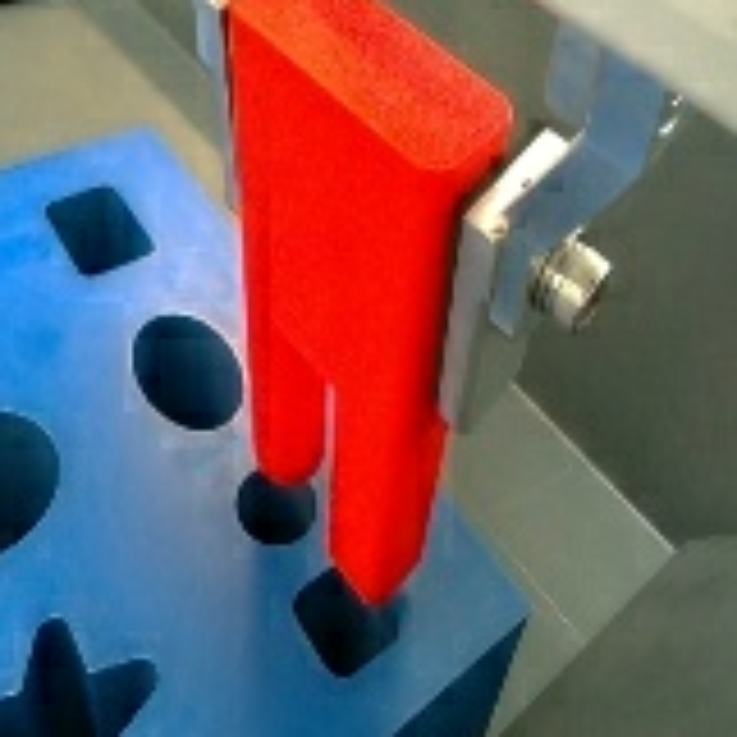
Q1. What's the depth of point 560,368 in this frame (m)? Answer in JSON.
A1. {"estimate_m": 0.301}

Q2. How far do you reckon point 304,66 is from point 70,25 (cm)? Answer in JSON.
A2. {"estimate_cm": 43.7}

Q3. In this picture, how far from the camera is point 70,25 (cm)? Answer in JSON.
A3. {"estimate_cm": 48.1}

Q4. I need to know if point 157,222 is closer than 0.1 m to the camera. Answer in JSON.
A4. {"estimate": false}

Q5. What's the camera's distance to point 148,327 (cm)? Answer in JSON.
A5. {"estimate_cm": 23.8}

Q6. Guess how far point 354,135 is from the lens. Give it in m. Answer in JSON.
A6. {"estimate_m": 0.112}

